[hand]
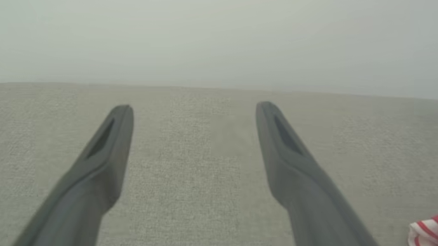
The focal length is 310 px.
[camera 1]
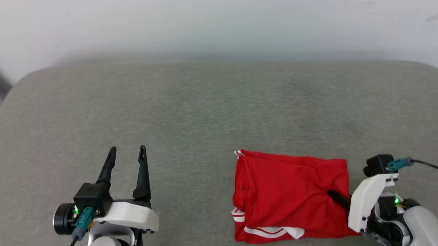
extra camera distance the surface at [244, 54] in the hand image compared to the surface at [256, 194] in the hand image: 33.8 cm
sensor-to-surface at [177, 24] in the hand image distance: 58.9 cm
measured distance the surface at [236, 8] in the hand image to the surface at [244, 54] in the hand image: 9.6 cm
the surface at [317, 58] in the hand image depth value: 64.2 cm
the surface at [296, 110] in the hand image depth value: 42.4 cm
